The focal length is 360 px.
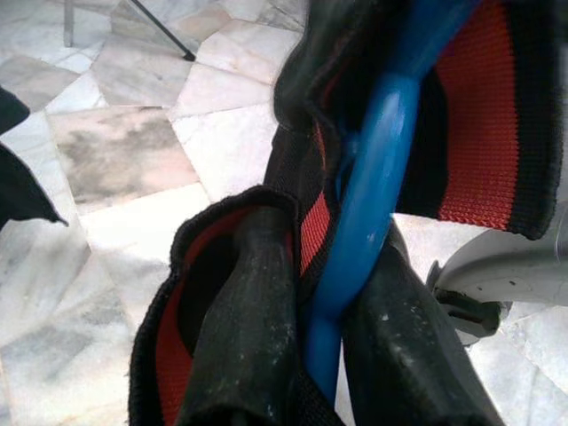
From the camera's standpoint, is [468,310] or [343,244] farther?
[468,310]

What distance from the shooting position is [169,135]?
3.337 feet

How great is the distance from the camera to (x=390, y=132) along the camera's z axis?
0.062m

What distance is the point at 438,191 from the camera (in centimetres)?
7.3

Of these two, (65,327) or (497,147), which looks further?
(65,327)

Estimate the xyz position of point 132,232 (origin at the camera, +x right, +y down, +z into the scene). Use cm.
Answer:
(-38.6, 4.7, 88.8)

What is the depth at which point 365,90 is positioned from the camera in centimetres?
6.5

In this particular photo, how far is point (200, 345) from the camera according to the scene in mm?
58

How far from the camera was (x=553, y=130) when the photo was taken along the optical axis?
0.057 metres

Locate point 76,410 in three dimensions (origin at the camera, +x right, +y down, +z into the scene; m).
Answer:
(-0.426, 0.395, 0.720)

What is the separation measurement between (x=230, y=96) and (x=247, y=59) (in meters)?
0.161

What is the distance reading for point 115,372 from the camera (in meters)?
0.752

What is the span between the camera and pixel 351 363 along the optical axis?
6.3 centimetres

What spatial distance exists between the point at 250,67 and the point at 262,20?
226mm

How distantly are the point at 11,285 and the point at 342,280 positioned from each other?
1023mm

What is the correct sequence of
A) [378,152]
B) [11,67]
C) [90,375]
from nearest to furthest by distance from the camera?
[378,152] < [90,375] < [11,67]

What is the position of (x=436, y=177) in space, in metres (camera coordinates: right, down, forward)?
(0.030, -0.007, 0.072)

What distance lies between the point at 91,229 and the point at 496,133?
0.984 m

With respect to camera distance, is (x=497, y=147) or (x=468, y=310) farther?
(x=468, y=310)

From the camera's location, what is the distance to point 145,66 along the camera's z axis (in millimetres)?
1136

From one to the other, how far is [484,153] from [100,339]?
0.888m

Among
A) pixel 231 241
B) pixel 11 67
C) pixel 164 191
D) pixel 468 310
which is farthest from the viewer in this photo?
pixel 11 67

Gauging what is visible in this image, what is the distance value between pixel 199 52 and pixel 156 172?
1.522 feet
